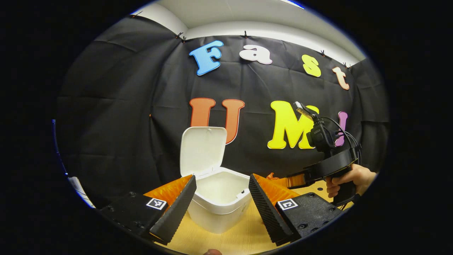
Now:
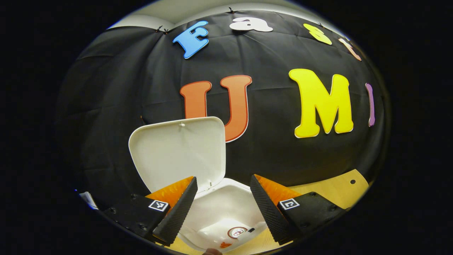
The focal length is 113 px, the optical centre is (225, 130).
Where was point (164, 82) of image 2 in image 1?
[177, 91]
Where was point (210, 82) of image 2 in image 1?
[214, 100]
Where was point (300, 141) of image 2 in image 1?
[271, 150]
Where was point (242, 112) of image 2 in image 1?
[233, 126]
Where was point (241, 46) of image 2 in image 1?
[243, 75]
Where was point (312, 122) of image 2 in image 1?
[281, 139]
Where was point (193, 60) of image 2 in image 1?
[203, 77]
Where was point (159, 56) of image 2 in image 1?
[175, 65]
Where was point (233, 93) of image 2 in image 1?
[230, 112]
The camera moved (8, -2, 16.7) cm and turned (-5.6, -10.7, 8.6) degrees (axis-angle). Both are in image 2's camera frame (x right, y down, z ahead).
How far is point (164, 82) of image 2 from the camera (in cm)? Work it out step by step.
Same point in image 1: (177, 91)
Lens distortion: too large to triangulate
Estimated depth ≈ 45.2 cm
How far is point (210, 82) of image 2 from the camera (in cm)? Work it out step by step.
Same point in image 1: (214, 100)
Lens distortion: too large to triangulate
Estimated depth ≈ 41.2 cm
